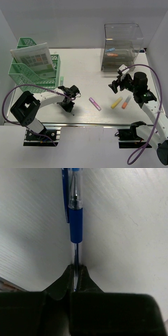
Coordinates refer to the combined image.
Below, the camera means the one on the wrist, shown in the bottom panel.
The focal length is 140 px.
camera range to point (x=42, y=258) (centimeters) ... 14.0
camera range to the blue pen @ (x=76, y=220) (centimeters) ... 10.5
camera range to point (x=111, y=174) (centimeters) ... 9.0
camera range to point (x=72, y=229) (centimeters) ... 11.0
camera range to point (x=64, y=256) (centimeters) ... 13.7
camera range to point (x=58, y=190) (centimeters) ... 9.7
